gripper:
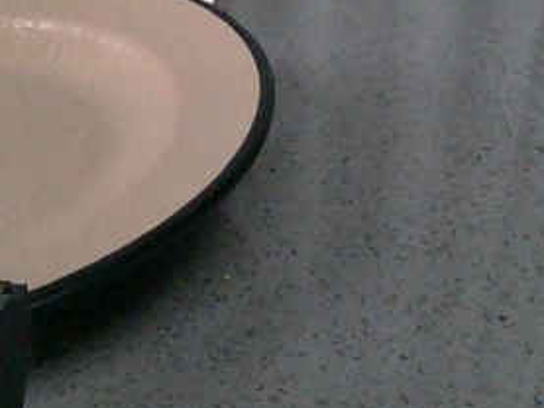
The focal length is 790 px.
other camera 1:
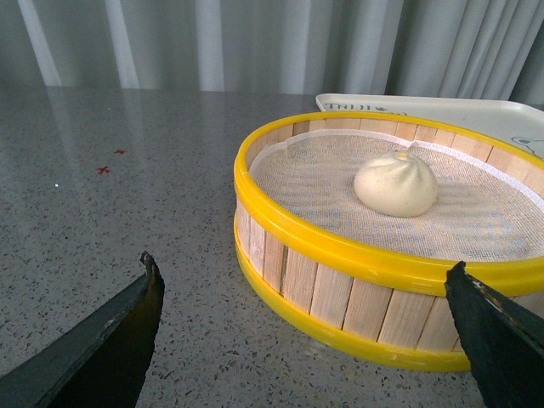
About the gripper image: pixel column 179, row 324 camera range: 22.5 cm.
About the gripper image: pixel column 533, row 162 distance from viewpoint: 30.0 cm.
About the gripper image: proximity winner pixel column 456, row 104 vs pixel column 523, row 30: Pixel column 456, row 104.
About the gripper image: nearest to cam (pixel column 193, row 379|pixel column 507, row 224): Pixel column 193, row 379.
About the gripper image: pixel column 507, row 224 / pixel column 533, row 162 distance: 4.5 cm.
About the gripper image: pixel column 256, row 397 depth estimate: 20.5 cm.
